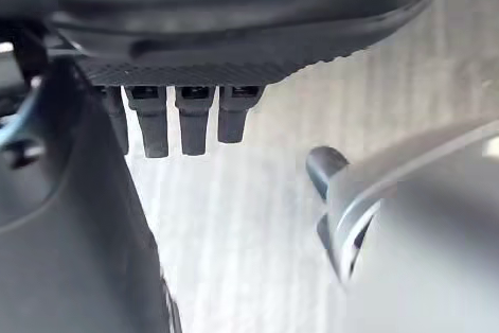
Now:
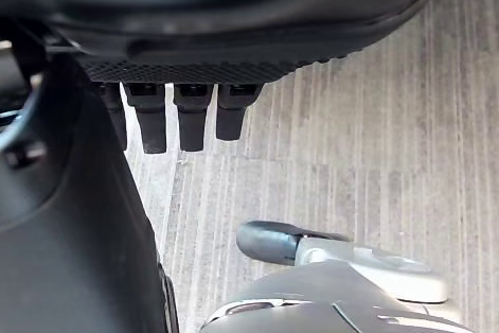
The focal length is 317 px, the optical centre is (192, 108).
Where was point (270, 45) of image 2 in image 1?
on the gripper
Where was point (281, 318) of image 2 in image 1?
hidden
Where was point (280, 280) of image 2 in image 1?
hidden
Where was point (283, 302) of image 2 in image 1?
hidden
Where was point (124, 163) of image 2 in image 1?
on the gripper
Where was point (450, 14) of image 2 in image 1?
hidden
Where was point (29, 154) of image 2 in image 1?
on the gripper
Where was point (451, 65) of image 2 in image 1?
[388, 73]
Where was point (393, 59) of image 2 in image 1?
[335, 66]
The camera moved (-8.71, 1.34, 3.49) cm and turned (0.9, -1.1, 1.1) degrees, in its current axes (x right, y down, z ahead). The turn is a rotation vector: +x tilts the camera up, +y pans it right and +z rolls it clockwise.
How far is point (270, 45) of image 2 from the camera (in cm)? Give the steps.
Match in image 1: it moves with the camera, so can't triangulate
Depth ≈ 6.8 cm
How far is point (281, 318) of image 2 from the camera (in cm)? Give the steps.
Match in image 1: hidden, so can't triangulate
Depth ≈ 15.4 cm
